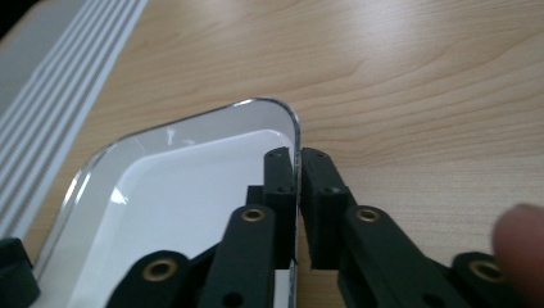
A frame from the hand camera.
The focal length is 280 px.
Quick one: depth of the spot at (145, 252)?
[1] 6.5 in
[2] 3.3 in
[1]
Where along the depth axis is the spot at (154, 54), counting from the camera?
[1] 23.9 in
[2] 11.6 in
[2]
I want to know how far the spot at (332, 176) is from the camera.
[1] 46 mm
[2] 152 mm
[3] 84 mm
[3]
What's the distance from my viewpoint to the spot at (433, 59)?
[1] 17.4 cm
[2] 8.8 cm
[1]
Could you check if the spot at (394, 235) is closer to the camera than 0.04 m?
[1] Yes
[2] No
[2]
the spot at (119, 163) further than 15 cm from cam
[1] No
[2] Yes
[2]
